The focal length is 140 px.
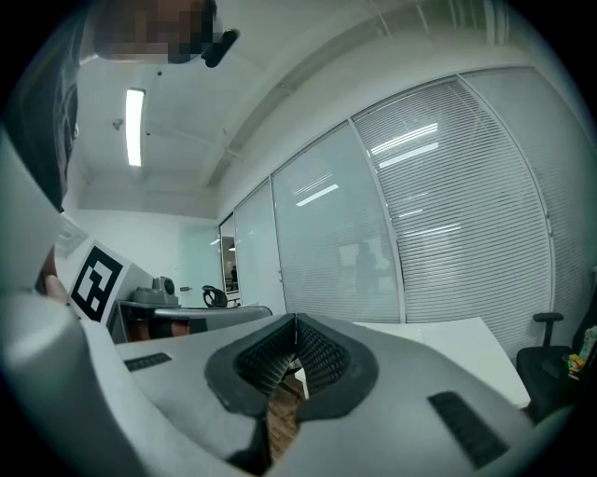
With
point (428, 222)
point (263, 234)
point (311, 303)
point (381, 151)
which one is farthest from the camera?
point (263, 234)

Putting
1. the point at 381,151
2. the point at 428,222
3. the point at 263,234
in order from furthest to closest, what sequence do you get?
the point at 263,234, the point at 381,151, the point at 428,222

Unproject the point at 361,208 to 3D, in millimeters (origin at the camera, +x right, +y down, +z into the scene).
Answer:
(440, -228, 928)

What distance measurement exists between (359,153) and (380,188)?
1.132 feet

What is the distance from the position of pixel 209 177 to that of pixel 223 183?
33.9cm

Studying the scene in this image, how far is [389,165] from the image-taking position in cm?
79.1

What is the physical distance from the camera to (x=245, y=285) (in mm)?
1939

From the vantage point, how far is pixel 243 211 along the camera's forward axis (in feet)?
6.739

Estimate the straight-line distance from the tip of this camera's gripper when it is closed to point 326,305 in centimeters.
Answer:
110.5

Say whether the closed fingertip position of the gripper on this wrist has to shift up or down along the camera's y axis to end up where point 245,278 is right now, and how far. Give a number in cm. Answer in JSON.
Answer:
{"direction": "down", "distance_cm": 49.0}

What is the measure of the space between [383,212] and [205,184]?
3526 millimetres

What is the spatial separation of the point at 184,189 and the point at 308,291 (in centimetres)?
335.7

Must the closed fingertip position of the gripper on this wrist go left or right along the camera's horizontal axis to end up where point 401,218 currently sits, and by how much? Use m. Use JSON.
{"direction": "right", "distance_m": 0.643}

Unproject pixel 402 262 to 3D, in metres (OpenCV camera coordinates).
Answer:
(0.633, 0.132, 0.743)

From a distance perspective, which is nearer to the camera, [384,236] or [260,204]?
[384,236]

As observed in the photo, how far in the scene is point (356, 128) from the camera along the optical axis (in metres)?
0.934

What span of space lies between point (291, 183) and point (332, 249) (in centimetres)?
81.1

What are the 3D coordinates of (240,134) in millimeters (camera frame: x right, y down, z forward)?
(-1024, -1864, 2028)

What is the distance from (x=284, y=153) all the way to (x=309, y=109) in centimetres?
59.0

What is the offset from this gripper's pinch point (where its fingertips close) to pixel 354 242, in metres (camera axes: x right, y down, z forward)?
(0.399, -0.039, 0.855)

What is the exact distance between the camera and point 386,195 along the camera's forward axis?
81.5 cm

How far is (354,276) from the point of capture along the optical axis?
94.8 centimetres

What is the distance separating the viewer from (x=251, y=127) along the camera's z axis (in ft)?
6.374

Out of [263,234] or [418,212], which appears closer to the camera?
[418,212]

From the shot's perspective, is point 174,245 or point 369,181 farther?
point 174,245

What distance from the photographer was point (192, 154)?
2.072m

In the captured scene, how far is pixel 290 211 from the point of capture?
1.383 metres
